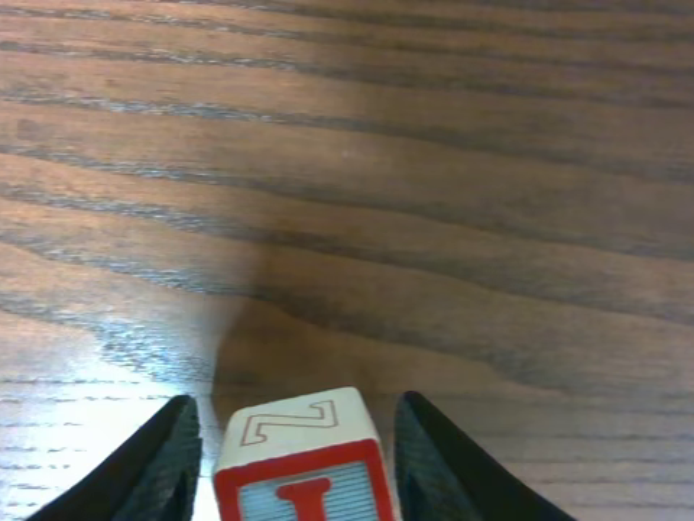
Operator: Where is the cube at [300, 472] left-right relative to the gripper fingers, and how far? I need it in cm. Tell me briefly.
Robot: Just about 0.2 cm to the right.
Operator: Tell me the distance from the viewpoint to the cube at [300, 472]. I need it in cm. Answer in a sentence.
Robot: The cube at [300, 472] sits about 7.5 cm away.
